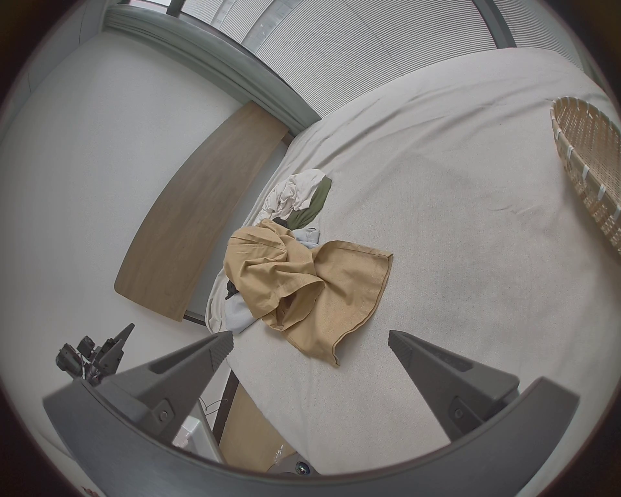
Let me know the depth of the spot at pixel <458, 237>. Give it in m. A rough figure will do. 0.18 m
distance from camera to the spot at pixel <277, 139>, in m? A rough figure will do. 1.10 m
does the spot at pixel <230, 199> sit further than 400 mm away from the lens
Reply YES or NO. YES
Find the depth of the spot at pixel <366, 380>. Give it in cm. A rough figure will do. 18 cm
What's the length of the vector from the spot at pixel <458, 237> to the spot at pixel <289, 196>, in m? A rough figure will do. 0.46 m
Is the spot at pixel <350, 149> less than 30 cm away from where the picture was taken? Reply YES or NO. NO
